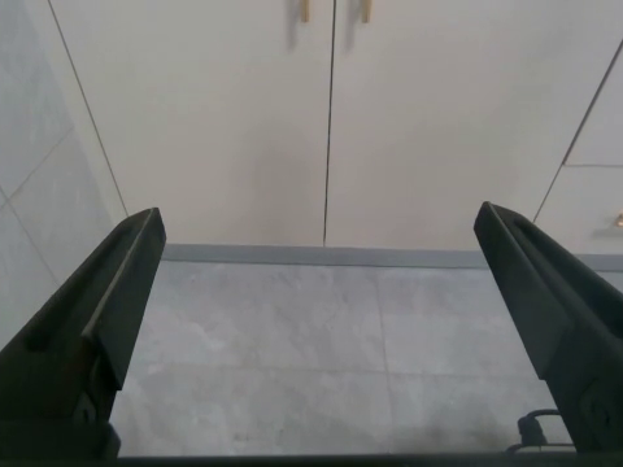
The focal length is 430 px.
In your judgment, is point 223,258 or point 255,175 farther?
point 223,258

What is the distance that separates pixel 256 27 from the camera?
612 mm

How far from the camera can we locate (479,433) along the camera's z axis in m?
0.760

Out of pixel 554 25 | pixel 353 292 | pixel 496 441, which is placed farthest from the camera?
pixel 353 292

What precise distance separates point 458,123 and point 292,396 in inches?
22.65

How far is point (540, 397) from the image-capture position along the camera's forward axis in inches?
31.80

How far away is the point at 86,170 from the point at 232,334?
1.454 ft

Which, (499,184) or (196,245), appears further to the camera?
(196,245)

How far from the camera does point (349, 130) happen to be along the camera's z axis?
0.727 meters

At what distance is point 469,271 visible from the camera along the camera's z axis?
3.440 ft

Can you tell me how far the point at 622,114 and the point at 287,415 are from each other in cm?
76.3

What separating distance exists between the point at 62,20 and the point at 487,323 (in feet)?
3.175

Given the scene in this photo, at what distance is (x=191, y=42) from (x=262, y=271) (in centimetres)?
57.3

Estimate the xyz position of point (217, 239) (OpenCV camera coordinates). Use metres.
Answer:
(-0.210, 0.013, 0.917)

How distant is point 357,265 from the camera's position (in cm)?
106.1

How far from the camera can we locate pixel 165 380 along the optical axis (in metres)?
0.820

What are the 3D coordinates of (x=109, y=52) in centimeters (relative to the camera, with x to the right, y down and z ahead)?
(-31.6, -28.3, 64.0)

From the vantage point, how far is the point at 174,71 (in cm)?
65.9

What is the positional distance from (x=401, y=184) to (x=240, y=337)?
0.462 metres

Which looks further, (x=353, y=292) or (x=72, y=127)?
(x=353, y=292)

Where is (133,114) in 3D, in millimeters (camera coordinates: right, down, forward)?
(-311, -206, 714)

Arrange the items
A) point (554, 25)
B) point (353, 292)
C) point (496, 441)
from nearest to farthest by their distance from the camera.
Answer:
point (554, 25)
point (496, 441)
point (353, 292)

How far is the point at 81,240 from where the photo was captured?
761 mm
